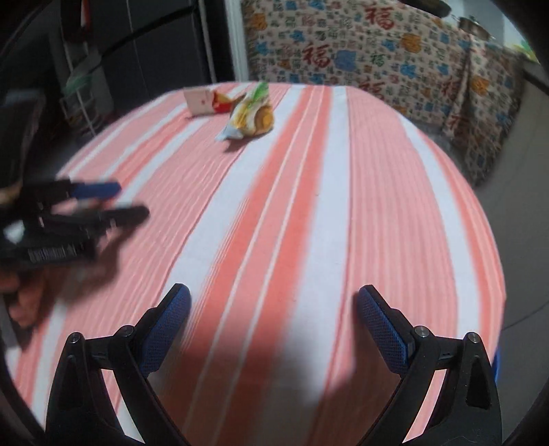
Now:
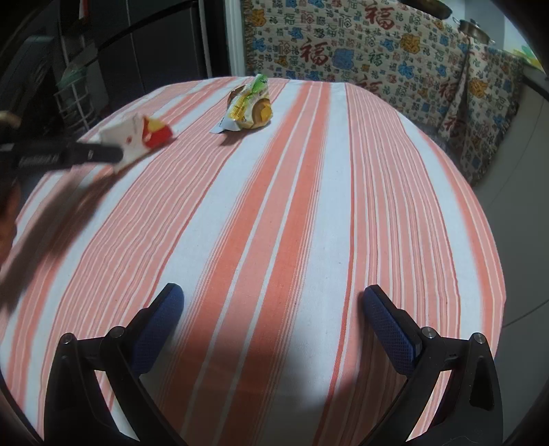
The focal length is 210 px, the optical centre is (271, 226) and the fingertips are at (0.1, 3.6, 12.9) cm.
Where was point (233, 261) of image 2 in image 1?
[236, 262]
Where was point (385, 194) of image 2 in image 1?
[383, 196]
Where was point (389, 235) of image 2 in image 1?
[387, 236]
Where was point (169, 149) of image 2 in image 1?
[175, 156]
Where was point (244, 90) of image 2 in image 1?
[245, 98]
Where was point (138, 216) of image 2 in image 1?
[148, 221]
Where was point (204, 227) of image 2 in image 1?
[209, 230]
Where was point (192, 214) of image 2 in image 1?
[198, 218]
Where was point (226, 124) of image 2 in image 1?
[230, 131]
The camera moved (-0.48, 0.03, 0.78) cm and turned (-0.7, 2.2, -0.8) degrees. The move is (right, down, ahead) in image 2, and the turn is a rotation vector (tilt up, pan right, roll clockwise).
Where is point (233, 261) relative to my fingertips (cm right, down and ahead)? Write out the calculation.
Same point in image 1: (236, 262)
Lens distortion: small
Corrected for the turn = (236, 262) rotated by (0.7, -2.2, 0.8) degrees = (227, 259)
Parallax in x = 227 − 233 = -6 px, too small to triangulate
Depth by eye ≈ 12.1 cm
Right of the camera = (x − centre x) × depth ÷ focal length = (233 − 271) × 12.1 ÷ 210 = -2.2 cm
Down from the camera = (y − centre y) × depth ÷ focal length = (261 − 226) × 12.1 ÷ 210 = 2.0 cm
Offset = (right, down, depth) − fingertips = (-2.2, 2.0, 12.1) − (0.1, 3.6, 12.9) = (-2.3, -1.6, -0.8) cm
Between the fingers? maybe
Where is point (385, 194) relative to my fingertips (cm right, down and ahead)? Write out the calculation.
Same point in image 1: (383, 196)
Lens distortion: noticeable, but triangulation still works here
Corrected for the turn = (383, 196) rotated by (0.7, -2.2, 0.8) degrees = (373, 195)
Parallax in x = 373 − 385 = -12 px
Pixels from centre = 373 − 271 = 102 px
Depth = (focal length × move right − pixels from centre × move ahead) ÷ parallax = (210 × (-0.48) − 102 × 0.78) ÷ (-12) = (-100.8 − 79.56) ÷ (-12) = -180.36 ÷ (-12) = 15.0 cm
Right of the camera ≈ 9.1 cm
Down from the camera ≈ -2.6 cm
Offset = (right, down, depth) − fingertips = (9.1, -2.6, 15.0) − (0.1, 3.6, 12.9) = (9.0, -6.2, 2.1) cm
Between the fingers? no
